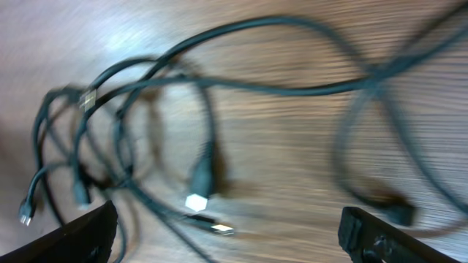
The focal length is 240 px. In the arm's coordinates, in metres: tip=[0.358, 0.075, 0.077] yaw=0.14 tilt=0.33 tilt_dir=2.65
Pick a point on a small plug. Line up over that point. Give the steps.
Small plug: pixel (205, 223)
Going straight down, the gripper lands at: (264, 150)
Error right in the picture ≈ -0.049 m
Error up in the picture ≈ -0.074 m
Picture right, in the arm's axes = (cos(yaw), sin(yaw)) = (cos(0.14), sin(0.14)) = (0.990, 0.140)
Picture up, in the arm's axes = (-sin(yaw), cos(yaw)) = (-0.140, 0.990)
Move = error right × picture right + error up × picture up = -0.049 × (0.990, 0.140) + (-0.074) × (-0.140, 0.990) = (-0.038, -0.080) m
Target = tip + move = (0.358, 0.075) + (-0.038, -0.080) = (0.320, -0.005) m
Length of the move = √((-0.038)² + (-0.080)²) = 0.089 m
Already lined up (within 0.02 m)? 0.089 ≥ 0.02, so no
